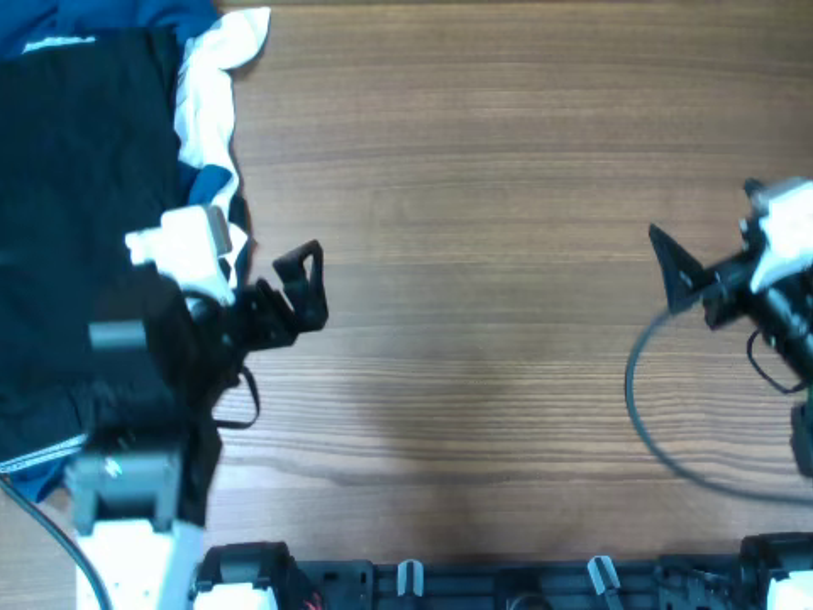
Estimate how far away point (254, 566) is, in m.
0.684
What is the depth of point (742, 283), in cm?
60.9
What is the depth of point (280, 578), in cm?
69.5
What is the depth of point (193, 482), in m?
0.506
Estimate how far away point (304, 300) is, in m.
0.632
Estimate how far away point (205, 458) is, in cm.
52.4
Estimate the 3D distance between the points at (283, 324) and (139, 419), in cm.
13.8
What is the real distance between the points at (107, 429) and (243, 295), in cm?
14.0
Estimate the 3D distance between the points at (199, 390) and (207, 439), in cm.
4.9
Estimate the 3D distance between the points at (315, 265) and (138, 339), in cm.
21.5
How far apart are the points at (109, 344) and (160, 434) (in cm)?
8.6
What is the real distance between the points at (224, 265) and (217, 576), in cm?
27.9
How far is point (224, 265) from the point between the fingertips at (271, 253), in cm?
4.9
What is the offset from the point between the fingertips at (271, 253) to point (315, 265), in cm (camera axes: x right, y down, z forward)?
4.7, 1.2, -3.0
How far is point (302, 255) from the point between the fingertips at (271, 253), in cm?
7.6
